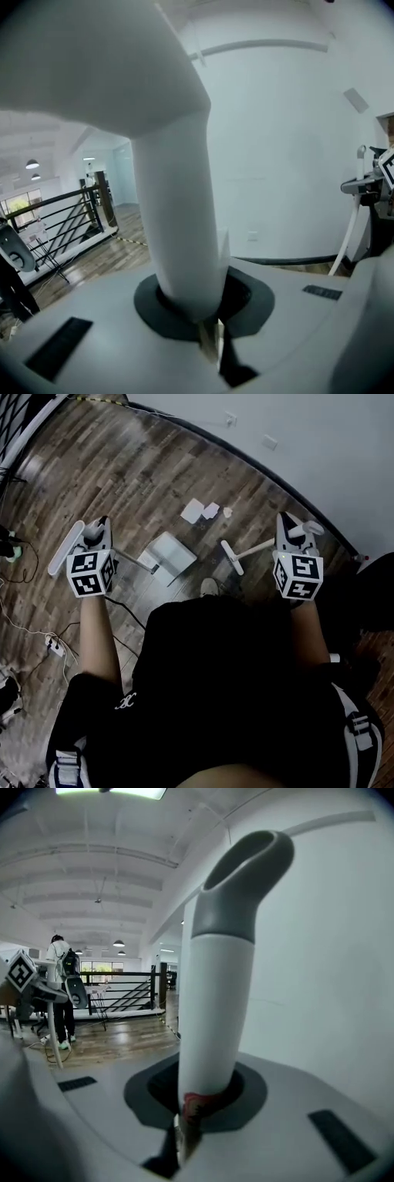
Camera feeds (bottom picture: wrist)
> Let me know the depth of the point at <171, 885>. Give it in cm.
202.5 cm
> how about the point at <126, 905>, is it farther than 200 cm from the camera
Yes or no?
yes
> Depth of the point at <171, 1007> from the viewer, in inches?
137.2 in
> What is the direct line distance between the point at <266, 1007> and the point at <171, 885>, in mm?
2846 mm
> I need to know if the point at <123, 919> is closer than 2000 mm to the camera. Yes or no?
no
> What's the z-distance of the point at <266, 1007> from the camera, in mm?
651 mm
